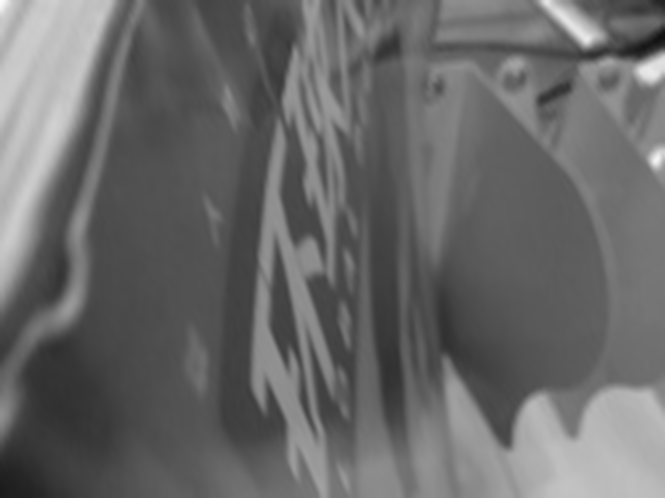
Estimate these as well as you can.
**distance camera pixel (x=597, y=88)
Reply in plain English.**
Somewhere near 268 mm.

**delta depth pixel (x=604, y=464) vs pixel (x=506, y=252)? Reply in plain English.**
Pixel (x=604, y=464) is 58 mm farther back.

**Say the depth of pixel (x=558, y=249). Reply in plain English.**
Its depth is about 230 mm.

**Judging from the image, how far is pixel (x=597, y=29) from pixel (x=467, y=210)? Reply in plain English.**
I get 1885 mm.

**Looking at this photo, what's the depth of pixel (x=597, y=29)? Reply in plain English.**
Roughly 1964 mm.

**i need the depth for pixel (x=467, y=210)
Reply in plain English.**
Roughly 283 mm.

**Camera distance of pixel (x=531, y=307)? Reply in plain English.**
About 253 mm from the camera.

